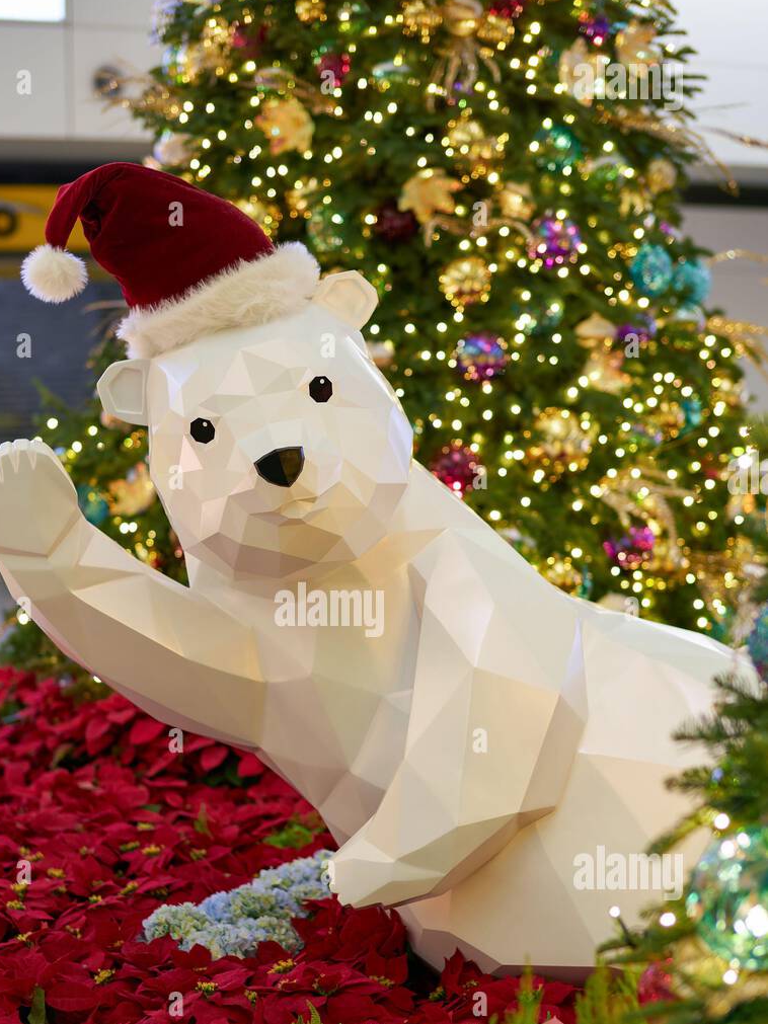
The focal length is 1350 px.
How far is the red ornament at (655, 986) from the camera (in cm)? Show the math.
Edges: (655, 963), (655, 1002)
Actual span ≈ 4.1 cm
Span in pixels = 1002 − 963 = 39 px
Depth = focal length × actual span / span in pixels = 1350 × 4.1 / 39 = 141.9 cm
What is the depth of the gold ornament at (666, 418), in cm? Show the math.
Edges: (666, 400), (666, 440)
Actual span ≈ 12.9 cm
Span in pixels = 440 − 400 = 40 px
Depth = focal length × actual span / span in pixels = 1350 × 12.9 / 40 = 435.4 cm
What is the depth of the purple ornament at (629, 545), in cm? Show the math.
Edges: (609, 558), (654, 535)
Actual span ≈ 15.6 cm
Span in pixels = √((654 − 609)² + (558 − 535)²) = 51 px
Depth = focal length × actual span / span in pixels = 1350 × 15.6 / 51 = 412.9 cm
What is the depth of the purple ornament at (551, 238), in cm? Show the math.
Edges: (548, 214), (548, 269)
Actual span ≈ 16.4 cm
Span in pixels = 269 − 214 = 55 px
Depth = focal length × actual span / span in pixels = 1350 × 16.4 / 55 = 402.5 cm
